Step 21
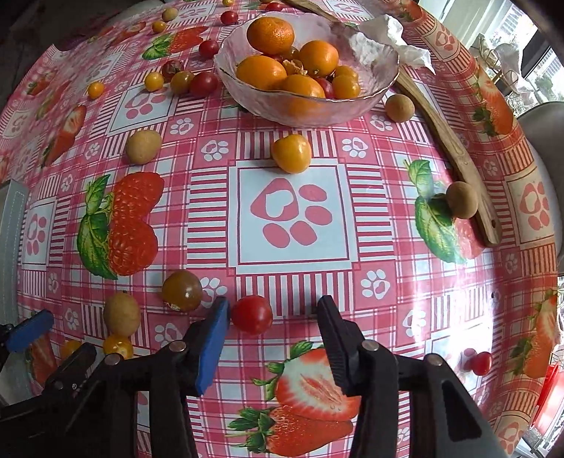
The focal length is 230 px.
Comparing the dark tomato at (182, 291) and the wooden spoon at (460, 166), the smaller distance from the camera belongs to the dark tomato.
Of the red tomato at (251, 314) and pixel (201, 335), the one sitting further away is the red tomato at (251, 314).
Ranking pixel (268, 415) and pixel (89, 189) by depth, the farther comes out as pixel (89, 189).
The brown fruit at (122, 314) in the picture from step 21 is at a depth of 100 mm.
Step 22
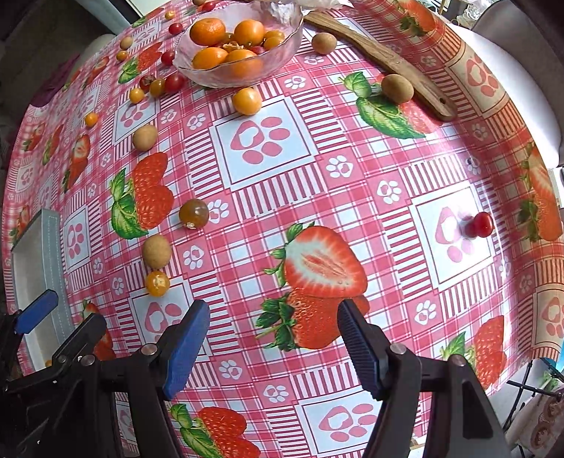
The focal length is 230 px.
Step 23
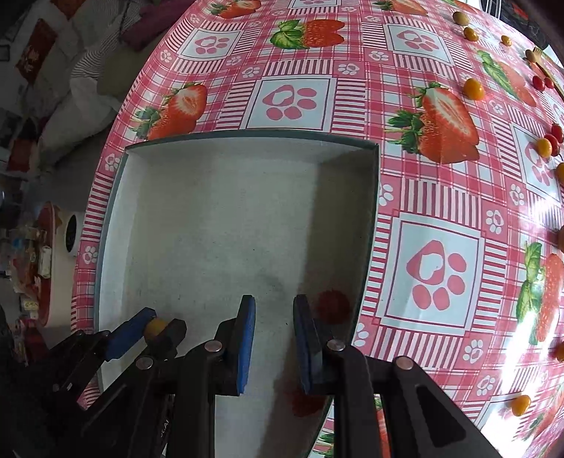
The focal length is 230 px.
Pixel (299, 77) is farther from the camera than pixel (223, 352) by 106 mm.
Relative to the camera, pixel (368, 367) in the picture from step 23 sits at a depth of 63 mm.
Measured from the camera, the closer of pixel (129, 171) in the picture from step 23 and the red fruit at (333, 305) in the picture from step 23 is the red fruit at (333, 305) in the picture from step 23.
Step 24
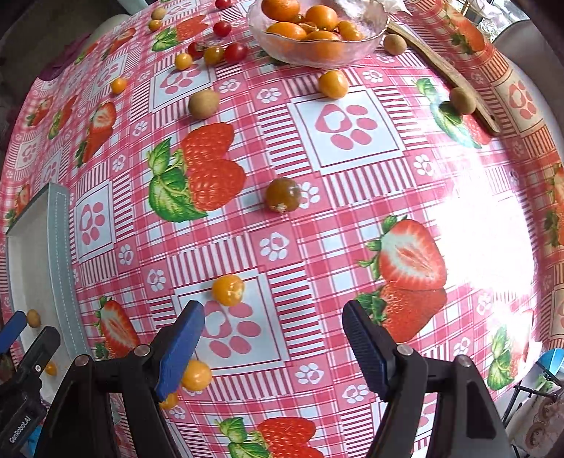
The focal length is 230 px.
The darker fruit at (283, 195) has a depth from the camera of 137 mm.
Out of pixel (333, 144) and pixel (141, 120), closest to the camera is pixel (333, 144).
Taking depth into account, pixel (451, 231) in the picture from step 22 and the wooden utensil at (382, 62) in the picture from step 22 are 167 mm apart.
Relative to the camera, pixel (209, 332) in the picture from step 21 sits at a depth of 81 mm.
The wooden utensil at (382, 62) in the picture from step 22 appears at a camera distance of 162 mm.
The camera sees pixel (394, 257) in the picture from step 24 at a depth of 142 mm.
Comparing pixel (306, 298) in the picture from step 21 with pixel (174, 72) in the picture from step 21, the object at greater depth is pixel (174, 72) in the picture from step 21.
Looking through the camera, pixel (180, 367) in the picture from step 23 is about 62 mm away.
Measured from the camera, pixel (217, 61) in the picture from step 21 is 108 mm away.
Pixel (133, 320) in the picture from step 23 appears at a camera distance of 139 mm.
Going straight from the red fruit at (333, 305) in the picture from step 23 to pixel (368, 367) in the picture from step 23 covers 70 mm.
